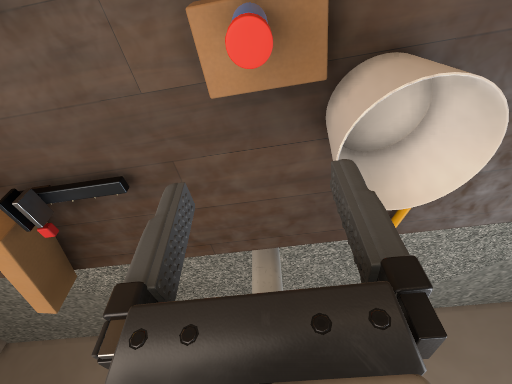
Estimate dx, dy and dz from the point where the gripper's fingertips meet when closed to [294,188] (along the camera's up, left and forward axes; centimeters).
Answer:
(0.3, -7.2, 37.7)

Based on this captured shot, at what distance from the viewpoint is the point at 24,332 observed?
9.460 feet

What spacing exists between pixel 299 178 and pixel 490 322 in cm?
312.5

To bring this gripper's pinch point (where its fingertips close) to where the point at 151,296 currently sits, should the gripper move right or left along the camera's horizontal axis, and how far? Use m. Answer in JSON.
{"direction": "left", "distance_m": 0.037}

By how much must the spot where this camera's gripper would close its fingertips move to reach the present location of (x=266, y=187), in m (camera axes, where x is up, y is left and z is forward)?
(0.005, -0.019, 0.375)

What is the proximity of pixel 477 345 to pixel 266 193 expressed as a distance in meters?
2.99

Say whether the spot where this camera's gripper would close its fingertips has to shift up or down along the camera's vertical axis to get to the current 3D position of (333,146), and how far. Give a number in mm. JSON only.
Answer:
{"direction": "up", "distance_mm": 53}

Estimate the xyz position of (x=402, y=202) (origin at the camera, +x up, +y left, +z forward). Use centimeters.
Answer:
(-1.5, -20.5, 37.2)

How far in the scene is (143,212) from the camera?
0.55 metres

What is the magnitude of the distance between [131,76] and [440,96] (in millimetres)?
429

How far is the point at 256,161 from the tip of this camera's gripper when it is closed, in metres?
0.34

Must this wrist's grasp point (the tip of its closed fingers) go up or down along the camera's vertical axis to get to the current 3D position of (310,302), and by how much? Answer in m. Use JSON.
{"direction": "down", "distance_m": 0.031}

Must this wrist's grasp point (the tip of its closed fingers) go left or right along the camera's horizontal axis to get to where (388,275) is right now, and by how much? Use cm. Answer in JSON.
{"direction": "right", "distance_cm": 3.7}

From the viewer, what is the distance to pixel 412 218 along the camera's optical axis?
570 millimetres

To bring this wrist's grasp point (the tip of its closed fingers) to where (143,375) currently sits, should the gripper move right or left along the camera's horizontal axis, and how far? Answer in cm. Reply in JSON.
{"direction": "left", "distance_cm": 2.6}

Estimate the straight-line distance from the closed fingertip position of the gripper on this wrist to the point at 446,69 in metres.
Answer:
0.25

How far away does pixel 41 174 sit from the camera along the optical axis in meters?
0.48

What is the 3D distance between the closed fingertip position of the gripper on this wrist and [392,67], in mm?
263

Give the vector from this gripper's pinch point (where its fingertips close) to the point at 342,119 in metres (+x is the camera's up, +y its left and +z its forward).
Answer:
(0.081, -0.100, 0.182)

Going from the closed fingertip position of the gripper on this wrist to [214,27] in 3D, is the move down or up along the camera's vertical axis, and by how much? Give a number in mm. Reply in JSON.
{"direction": "up", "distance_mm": 176}
